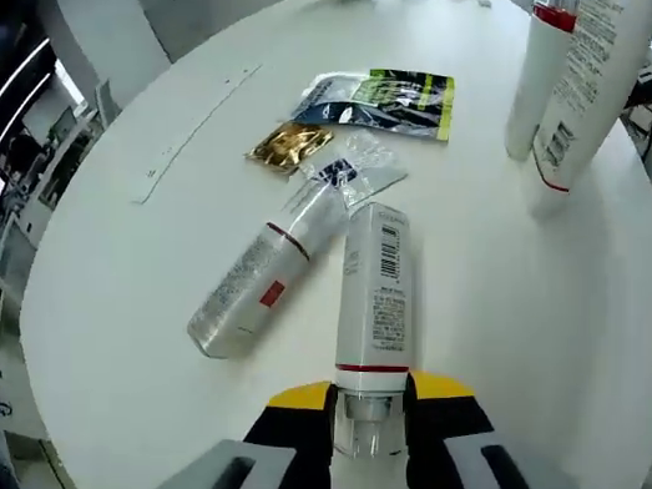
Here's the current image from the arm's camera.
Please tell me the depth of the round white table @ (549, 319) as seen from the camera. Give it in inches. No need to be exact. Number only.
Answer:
4
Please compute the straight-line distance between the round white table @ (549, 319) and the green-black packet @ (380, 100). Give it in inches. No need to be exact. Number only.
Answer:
9
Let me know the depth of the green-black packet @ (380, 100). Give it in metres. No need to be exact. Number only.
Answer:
0.22
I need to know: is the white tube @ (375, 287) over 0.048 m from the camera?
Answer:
Yes.
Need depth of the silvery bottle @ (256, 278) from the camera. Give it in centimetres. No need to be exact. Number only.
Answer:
14
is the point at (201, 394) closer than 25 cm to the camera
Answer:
Yes.
